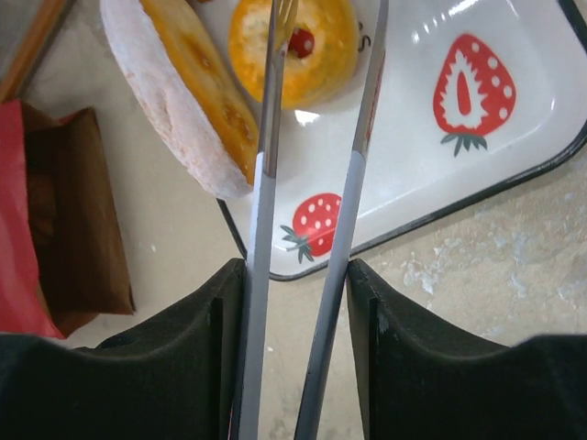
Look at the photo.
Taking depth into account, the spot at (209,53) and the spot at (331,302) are 0.24 metres apart.
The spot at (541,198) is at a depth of 0.23 metres.
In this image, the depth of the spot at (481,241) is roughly 0.25 metres.
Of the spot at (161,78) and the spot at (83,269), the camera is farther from the spot at (83,269).
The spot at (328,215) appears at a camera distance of 0.30 metres.
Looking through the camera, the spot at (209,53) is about 0.30 metres away.
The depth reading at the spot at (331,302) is 0.14 metres.
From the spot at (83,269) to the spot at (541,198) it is 0.48 metres.
